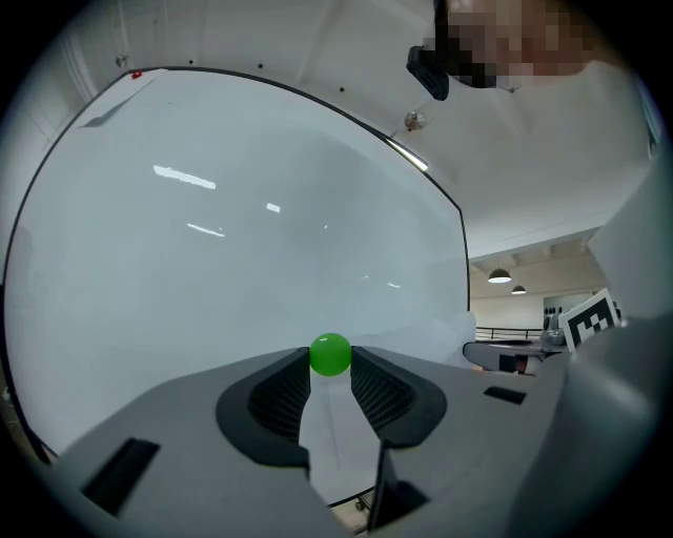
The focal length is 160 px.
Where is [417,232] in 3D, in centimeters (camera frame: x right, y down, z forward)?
(18.1, -7.9, 32.3)

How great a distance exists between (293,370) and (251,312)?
0.098m

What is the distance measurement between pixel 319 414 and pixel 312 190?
0.314 meters

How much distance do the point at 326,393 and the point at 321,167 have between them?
1.085 feet

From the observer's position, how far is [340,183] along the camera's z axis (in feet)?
0.782

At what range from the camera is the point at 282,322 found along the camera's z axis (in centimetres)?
17.1

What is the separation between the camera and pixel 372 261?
0.246m

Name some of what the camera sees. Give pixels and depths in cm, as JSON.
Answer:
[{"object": "small green ball", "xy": [329, 354], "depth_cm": 10.7}]

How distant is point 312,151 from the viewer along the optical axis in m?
0.223

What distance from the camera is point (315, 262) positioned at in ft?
0.659

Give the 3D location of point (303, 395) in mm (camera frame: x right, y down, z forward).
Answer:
(-23, 89, 92)

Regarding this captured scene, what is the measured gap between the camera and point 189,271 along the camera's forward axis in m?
0.131

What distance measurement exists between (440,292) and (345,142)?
39.0cm

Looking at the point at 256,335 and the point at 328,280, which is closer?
the point at 256,335

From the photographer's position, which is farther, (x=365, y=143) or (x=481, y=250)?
(x=481, y=250)

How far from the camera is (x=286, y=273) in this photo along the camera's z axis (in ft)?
0.594

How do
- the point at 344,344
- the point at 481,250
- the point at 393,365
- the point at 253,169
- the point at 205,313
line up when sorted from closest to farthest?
the point at 393,365 → the point at 344,344 → the point at 205,313 → the point at 253,169 → the point at 481,250

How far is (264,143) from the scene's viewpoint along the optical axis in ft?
0.610
